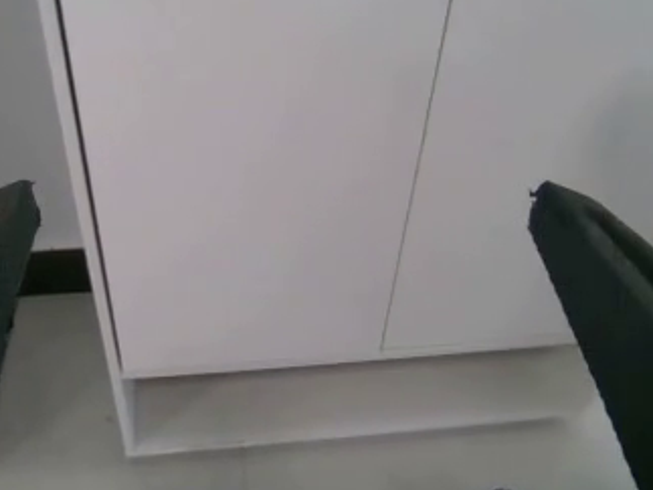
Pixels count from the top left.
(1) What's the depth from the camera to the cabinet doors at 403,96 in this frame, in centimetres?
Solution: 51.1 cm
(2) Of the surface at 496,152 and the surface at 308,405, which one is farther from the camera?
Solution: the surface at 308,405
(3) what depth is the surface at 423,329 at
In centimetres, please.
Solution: 71.1 cm
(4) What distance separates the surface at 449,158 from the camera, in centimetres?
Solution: 56.1 cm
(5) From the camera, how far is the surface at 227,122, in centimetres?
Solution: 48.6 cm
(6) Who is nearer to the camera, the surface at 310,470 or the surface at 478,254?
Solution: the surface at 478,254
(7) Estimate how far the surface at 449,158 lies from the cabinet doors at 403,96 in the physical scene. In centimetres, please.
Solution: 7.8 cm
